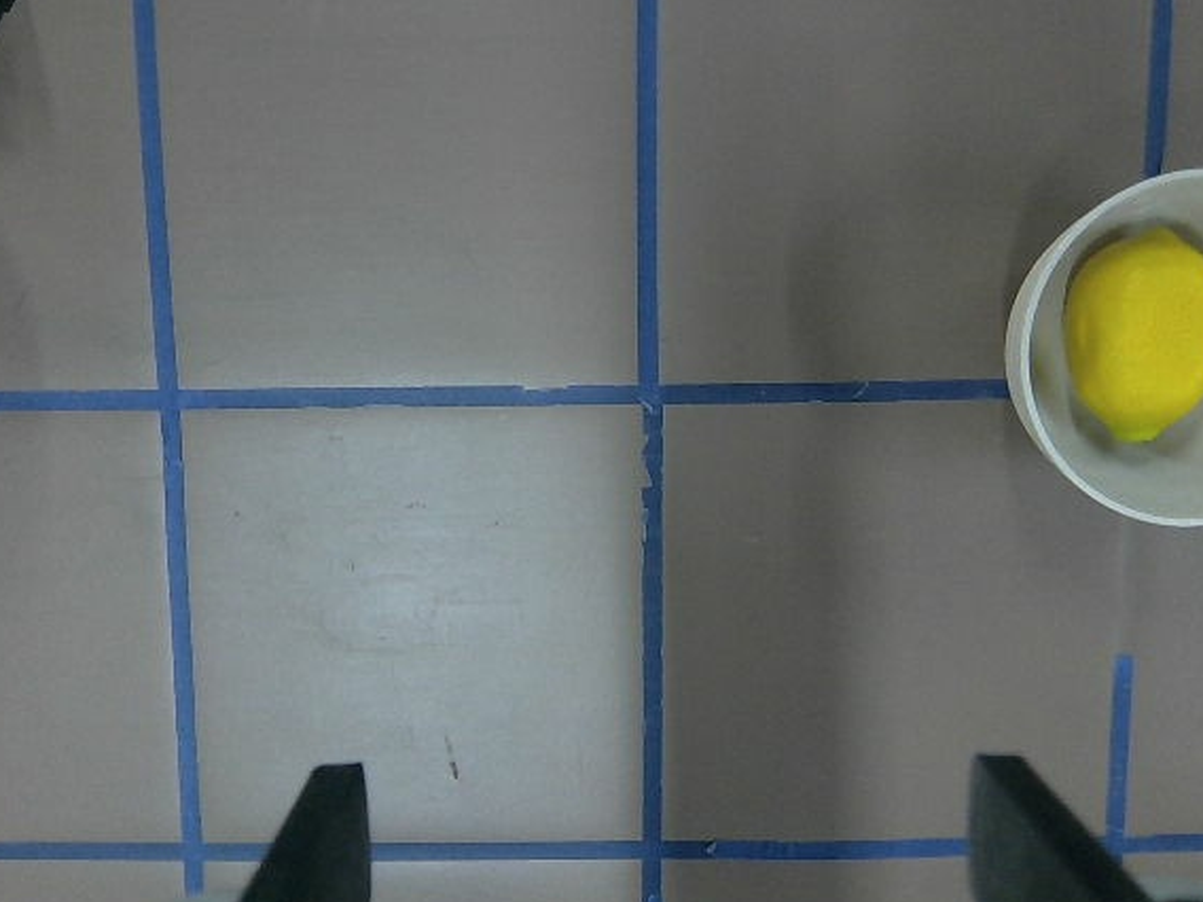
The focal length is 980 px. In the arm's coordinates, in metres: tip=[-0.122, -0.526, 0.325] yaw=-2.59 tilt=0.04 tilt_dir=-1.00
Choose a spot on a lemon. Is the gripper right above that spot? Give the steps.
Lemon: pixel (1146, 312)
Where the gripper would land: (617, 497)
Error right in the image ≈ 0.231 m
Error up in the image ≈ 0.085 m
Image right, in the arm's axes = (cos(yaw), sin(yaw)) = (cos(-2.59), sin(-2.59)) = (-0.852, -0.524)
Image up, in the arm's axes = (-sin(yaw), cos(yaw)) = (0.524, -0.852)
Move = error right · image right + error up · image up = 0.231 · (-0.852, -0.524) + 0.085 · (0.524, -0.852) = (-0.152, -0.193) m
Target = tip + move = (-0.122, -0.526) + (-0.152, -0.193) = (-0.274, -0.719) m
Distance to move = √((-0.152)² + (-0.193)²) = 0.246 m
Lined up (within 0.02 m)? 0.246 ≥ 0.02, so no
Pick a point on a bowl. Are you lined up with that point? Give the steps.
Bowl: pixel (1189, 477)
Where the gripper would land: (617, 497)
Error right in the image ≈ 0.273 m
Error up in the image ≈ 0.007 m
Image right, in the arm's axes = (cos(yaw), sin(yaw)) = (cos(-2.59), sin(-2.59)) = (-0.852, -0.524)
Image up, in the arm's axes = (-sin(yaw), cos(yaw)) = (0.524, -0.852)
Move = error right · image right + error up · image up = 0.273 · (-0.852, -0.524) + 0.007 · (0.524, -0.852) = (-0.229, -0.149) m
Target = tip + move = (-0.122, -0.526) + (-0.229, -0.149) = (-0.351, -0.675) m
Distance to move = √((-0.229)² + (-0.149)²) = 0.273 m
Lined up (within 0.02 m)? 0.273 ≥ 0.02, so no
